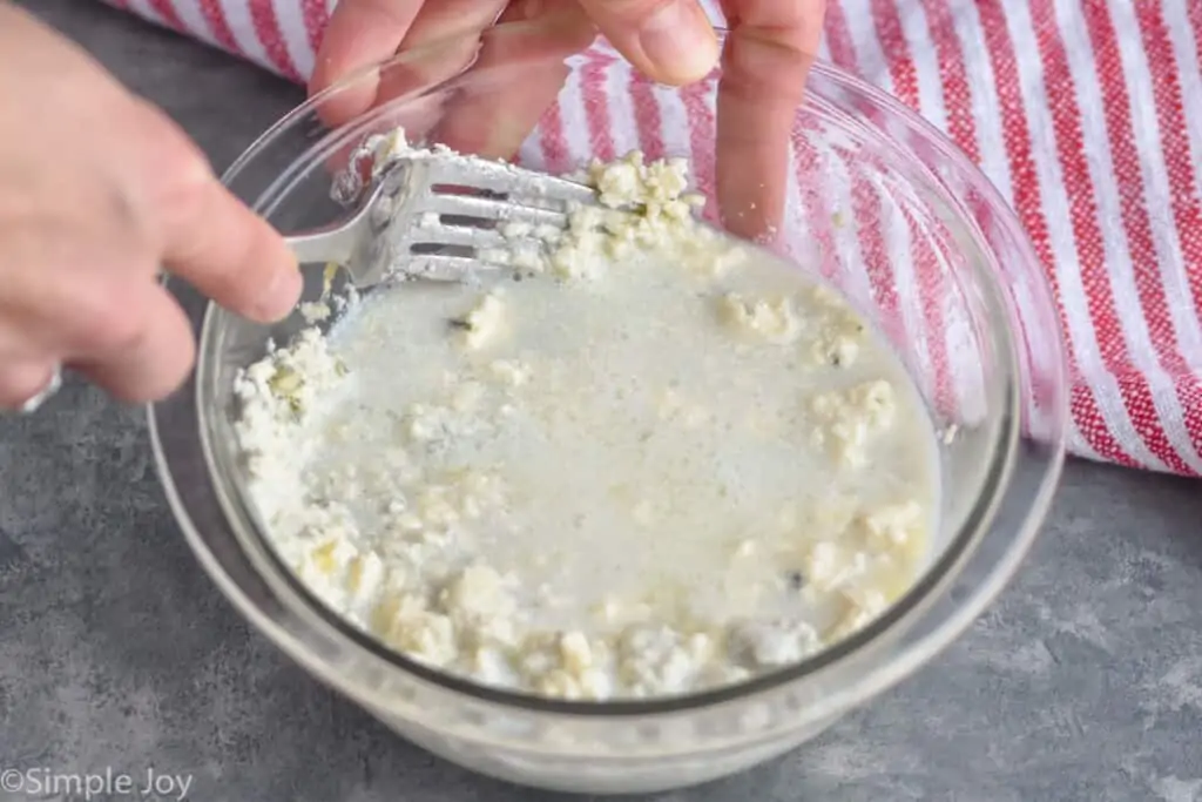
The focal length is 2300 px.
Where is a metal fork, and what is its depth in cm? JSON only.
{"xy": [440, 218], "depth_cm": 55.1}
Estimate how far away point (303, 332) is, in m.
0.53
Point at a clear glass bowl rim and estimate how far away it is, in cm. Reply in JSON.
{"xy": [695, 699], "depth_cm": 43.5}
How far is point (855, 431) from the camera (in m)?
0.52
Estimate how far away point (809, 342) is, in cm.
53.6
